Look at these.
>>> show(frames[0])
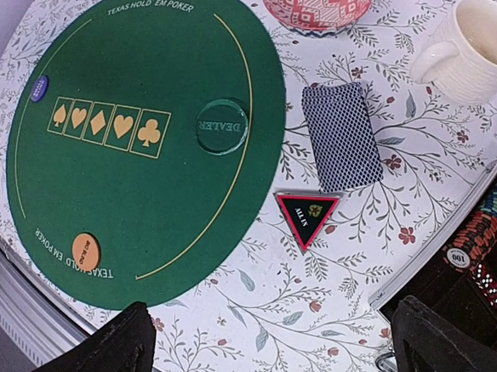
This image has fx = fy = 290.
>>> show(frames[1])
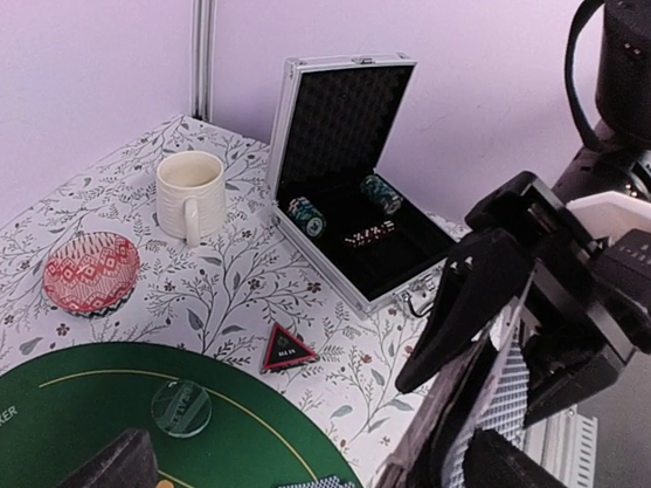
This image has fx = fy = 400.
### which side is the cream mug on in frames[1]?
left

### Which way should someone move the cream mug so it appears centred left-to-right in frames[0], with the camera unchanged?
left

